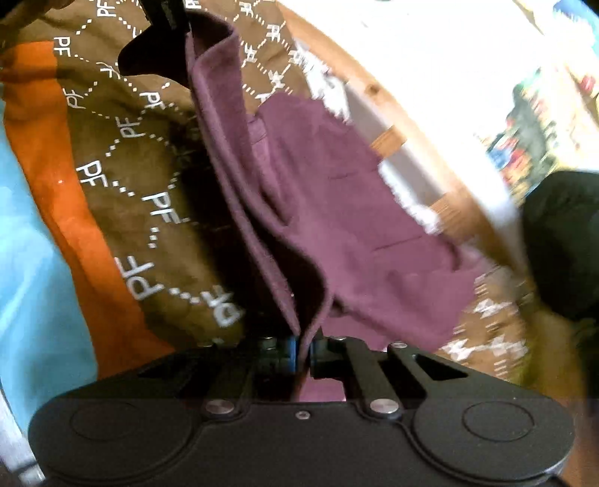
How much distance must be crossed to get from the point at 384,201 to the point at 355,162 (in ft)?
0.255

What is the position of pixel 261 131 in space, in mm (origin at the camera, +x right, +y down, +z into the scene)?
(-54, -166, 338)

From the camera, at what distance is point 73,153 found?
0.156 meters

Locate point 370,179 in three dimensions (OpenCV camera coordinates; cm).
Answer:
(10.7, -12.6, 42.3)

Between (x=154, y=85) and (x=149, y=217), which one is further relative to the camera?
(x=154, y=85)

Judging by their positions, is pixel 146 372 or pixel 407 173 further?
pixel 407 173

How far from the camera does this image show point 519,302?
16.55 inches

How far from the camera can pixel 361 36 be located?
517mm

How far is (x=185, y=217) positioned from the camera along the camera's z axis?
0.211 metres

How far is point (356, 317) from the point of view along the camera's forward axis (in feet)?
0.921

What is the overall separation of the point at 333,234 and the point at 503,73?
0.613m

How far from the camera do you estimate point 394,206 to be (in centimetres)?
41.7

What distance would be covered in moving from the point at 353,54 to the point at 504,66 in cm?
37.7

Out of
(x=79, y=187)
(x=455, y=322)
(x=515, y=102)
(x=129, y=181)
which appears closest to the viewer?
(x=79, y=187)

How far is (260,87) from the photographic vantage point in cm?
40.7

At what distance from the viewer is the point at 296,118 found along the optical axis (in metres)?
0.391

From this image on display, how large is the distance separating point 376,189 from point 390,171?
0.725ft
